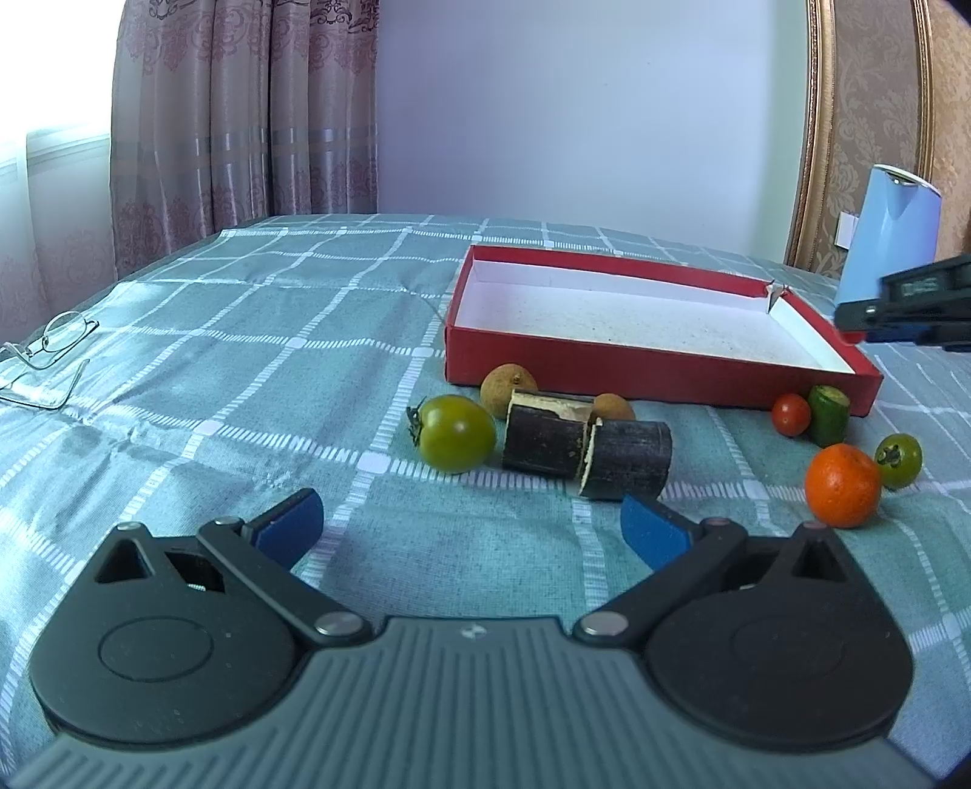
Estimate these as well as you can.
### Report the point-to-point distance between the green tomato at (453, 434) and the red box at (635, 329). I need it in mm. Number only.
208

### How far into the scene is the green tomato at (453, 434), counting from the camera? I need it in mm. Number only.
178

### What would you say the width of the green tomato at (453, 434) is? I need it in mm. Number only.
32

